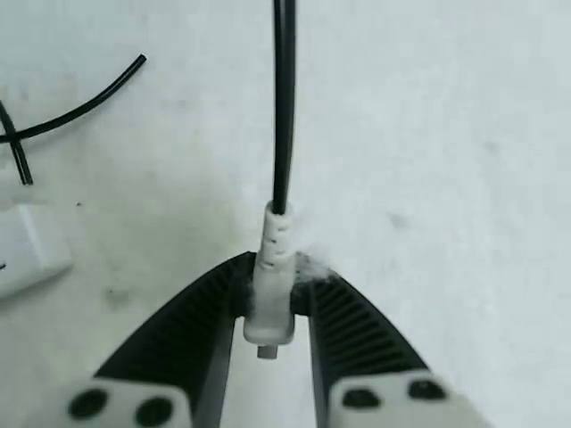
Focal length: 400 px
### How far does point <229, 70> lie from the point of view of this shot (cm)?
18.0 cm

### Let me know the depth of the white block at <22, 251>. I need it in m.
0.161 m

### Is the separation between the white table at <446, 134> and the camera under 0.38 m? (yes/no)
Yes

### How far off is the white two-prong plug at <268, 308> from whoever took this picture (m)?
0.123 m

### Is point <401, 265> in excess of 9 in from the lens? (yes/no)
No

